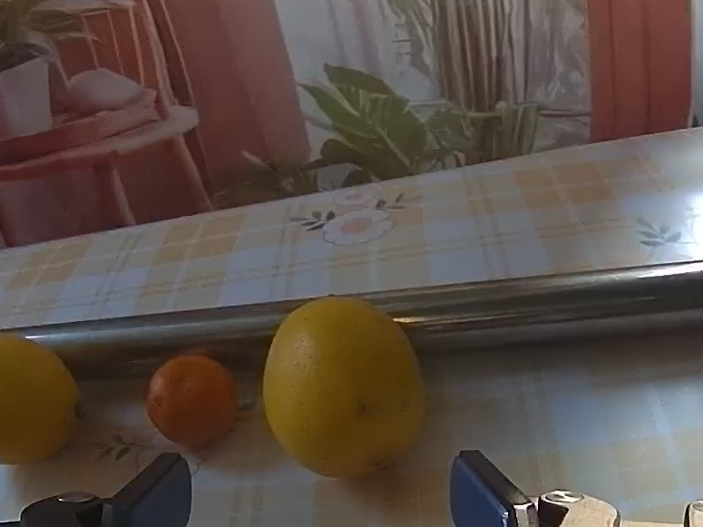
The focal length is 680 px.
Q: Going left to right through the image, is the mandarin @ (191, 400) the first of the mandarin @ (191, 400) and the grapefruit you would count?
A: yes
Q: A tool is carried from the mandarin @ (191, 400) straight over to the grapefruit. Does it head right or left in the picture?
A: right
